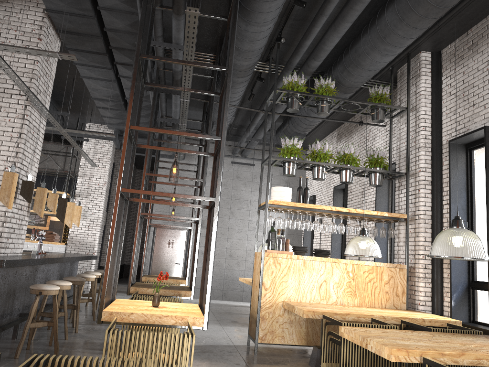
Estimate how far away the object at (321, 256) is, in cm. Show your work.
Edge pixels: (312, 255), (330, 254)
Actual size ≈ 27.4 cm
Apparent size = √((330 − 312)² + (255 − 254)²) = 18 px
Focal length ≈ 420 px
Distance = focal length × actual size ÷ apparent size = 420 × 27.4 ÷ 18 = 639.3 cm
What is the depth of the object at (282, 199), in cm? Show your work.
Edge pixels: (271, 198), (291, 199)
Actual size ≈ 32.4 cm
Apparent size = √((291 − 271)² + (199 − 198)²) = 20 px
Distance = focal length × actual size ÷ apparent size = 420 × 32.4 ÷ 20 = 680.4 cm
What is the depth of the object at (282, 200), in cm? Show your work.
Edge pixels: (270, 199), (291, 201)
Actual size ≈ 34.2 cm
Apparent size = √((291 − 270)² + (201 − 199)²) = 21 px
Distance = focal length × actual size ÷ apparent size = 420 × 34.2 ÷ 21 = 684.0 cm
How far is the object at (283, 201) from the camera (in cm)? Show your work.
Edge pixels: (275, 200), (291, 201)
Actual size ≈ 25.8 cm
Apparent size = √((291 − 275)² + (201 − 200)²) = 16 px
Distance = focal length × actual size ÷ apparent size = 420 × 25.8 ÷ 16 = 677.2 cm
